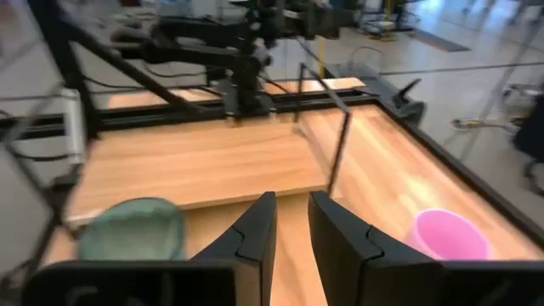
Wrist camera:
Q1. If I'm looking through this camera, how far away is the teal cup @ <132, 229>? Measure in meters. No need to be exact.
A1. The teal cup @ <132, 229> sits about 0.40 m away.

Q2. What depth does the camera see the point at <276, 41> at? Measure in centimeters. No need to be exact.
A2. About 63 cm from the camera.

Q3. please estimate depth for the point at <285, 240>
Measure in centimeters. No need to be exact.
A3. Looks like 42 cm.

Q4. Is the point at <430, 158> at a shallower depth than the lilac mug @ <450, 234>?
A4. no

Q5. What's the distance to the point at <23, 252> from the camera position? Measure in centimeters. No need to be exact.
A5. Estimated at 41 cm.

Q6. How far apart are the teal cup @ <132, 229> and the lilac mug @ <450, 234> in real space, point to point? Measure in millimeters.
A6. I get 434 mm.

